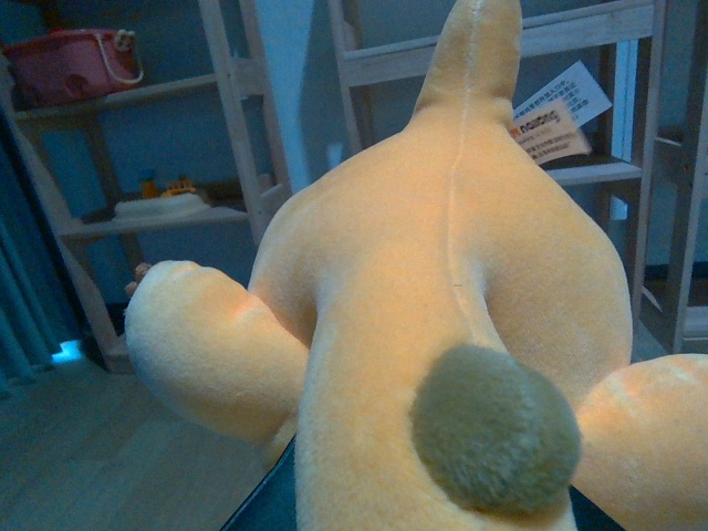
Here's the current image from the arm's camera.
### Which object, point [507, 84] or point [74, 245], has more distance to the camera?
point [74, 245]

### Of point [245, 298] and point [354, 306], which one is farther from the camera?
point [245, 298]

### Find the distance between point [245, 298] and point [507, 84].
4.5 in

